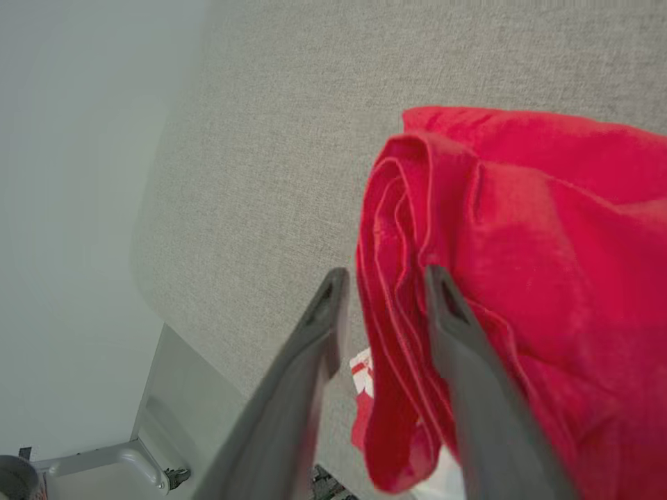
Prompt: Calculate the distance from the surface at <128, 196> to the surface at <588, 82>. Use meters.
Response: 0.586 m

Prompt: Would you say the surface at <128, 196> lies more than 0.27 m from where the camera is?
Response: Yes

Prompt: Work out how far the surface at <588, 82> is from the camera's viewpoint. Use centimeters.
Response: 13.3 cm

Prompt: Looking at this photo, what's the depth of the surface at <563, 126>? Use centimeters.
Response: 13.1 cm

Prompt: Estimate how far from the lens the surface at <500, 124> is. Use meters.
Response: 0.142 m

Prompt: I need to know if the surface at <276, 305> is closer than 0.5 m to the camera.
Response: Yes

